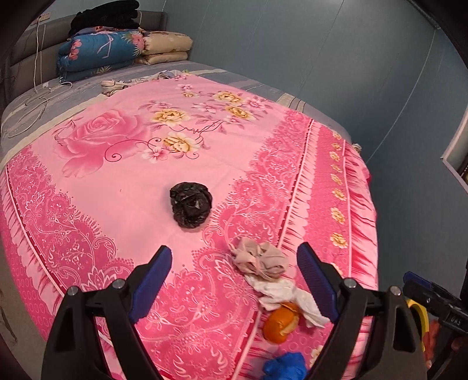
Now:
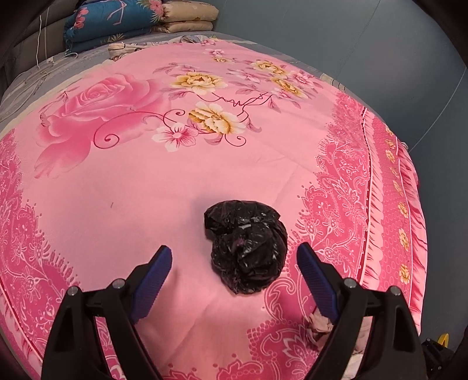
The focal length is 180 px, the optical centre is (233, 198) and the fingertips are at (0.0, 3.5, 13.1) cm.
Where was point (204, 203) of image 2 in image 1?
[170, 186]
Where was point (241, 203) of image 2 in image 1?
[186, 182]
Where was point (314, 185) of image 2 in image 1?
[243, 178]
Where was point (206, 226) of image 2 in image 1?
[170, 196]
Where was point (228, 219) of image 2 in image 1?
[179, 188]
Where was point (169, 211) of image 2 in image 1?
[152, 192]
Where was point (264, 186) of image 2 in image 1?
[207, 180]
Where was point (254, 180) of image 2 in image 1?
[201, 176]
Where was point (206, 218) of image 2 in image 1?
[170, 192]
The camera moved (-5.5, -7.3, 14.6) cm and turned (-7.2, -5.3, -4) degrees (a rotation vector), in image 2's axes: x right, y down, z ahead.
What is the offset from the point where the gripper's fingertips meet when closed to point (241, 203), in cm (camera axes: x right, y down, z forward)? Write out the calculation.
Same point in image 1: (186, 182)
Lens distortion: small
Corrected for the turn = (186, 182) rotated by (7.2, 5.3, 4) degrees = (205, 157)
Shift in y = 157 - 203 = -46 px
Pixels from centre = 157 - 198 = -41 px
Depth = (focal length × move down - pixels from centre × move ahead) / shift = (180 × (-7.3) - (-41) × 14.6) / (-46) = (-1314 - (-598.6)) / (-46) = -715.4 / (-46) = 15.6 cm
Right of the camera = (x - centre x) × depth / focal length = (241 - 233) × 15.6 / 180 = 0.7 cm
Down from the camera = (y - centre y) × depth / focal length = (203 - 198) × 15.6 / 180 = 0.4 cm
Offset = (right, down, depth) - fingertips = (0.7, 0.4, 15.6) - (0.0, 3.5, 13.1) = (0.7, -3.1, 2.5) cm
Between the fingers? no
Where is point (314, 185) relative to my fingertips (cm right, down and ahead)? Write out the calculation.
Same point in image 1: (243, 178)
Lens distortion: too large to triangulate
Estimated depth ≈ 24.5 cm
Right of the camera ≈ 11.8 cm
Down from the camera ≈ -2.0 cm
Offset = (right, down, depth) - fingertips = (11.8, -2.0, 24.5) - (0.0, 3.5, 13.1) = (11.8, -5.5, 11.4) cm
Between the fingers? no
